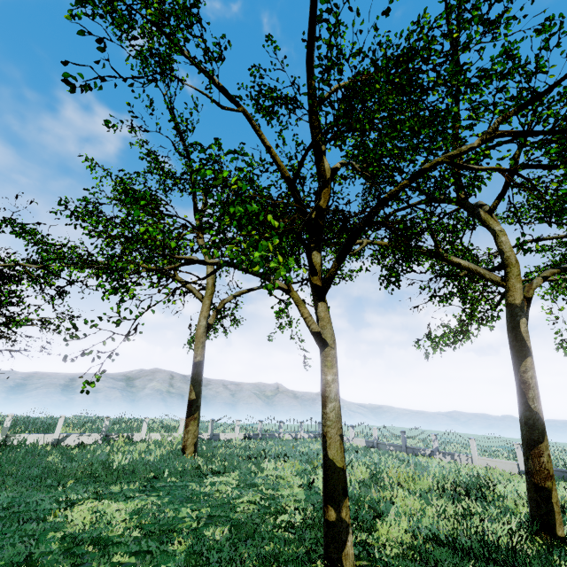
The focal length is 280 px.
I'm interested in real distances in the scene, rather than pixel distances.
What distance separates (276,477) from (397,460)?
34.7ft

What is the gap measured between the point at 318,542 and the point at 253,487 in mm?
6792

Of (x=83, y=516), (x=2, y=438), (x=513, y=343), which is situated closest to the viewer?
(x=83, y=516)

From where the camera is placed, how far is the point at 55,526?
8891 mm

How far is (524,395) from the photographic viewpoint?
11273 millimetres

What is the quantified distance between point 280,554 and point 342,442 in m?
3.31

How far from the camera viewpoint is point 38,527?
27.6ft

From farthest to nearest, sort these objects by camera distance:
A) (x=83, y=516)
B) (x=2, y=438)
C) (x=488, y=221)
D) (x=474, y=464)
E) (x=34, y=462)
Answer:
(x=474, y=464) > (x=2, y=438) > (x=34, y=462) > (x=488, y=221) > (x=83, y=516)

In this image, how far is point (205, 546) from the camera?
26.9ft

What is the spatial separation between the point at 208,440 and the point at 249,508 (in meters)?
19.7

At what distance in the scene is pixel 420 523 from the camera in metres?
10.1

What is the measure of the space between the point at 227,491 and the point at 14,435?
18788 millimetres

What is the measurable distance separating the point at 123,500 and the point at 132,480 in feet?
10.8

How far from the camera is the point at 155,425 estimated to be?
125ft

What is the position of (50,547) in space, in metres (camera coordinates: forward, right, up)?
(7.50, -6.16, -7.00)

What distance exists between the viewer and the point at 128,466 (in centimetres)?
1580

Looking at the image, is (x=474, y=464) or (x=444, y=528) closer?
(x=444, y=528)

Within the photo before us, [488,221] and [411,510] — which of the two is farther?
[488,221]

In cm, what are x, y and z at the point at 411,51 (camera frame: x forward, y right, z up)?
(755, 341, 617)

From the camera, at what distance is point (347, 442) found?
3366 centimetres

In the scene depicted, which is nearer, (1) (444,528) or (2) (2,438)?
(1) (444,528)

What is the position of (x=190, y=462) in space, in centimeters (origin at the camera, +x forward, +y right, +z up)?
(1755, -573, -1110)

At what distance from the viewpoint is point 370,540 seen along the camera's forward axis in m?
9.20
